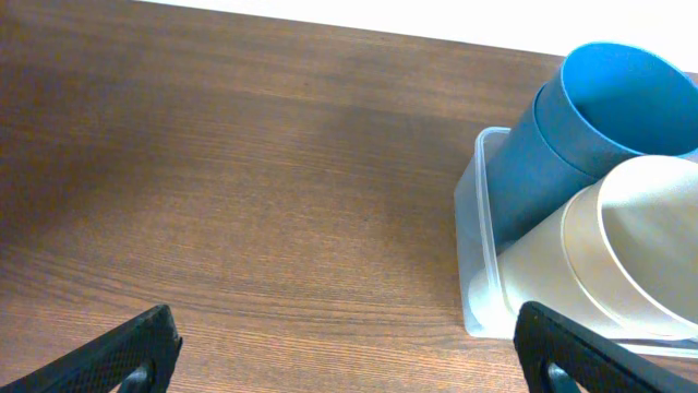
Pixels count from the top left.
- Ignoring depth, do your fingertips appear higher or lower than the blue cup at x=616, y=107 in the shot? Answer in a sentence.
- In the shot, the fingertips appear lower than the blue cup at x=616, y=107.
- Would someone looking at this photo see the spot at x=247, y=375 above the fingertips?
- No.
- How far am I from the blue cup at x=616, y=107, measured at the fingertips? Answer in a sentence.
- Distance is 11.1 inches.
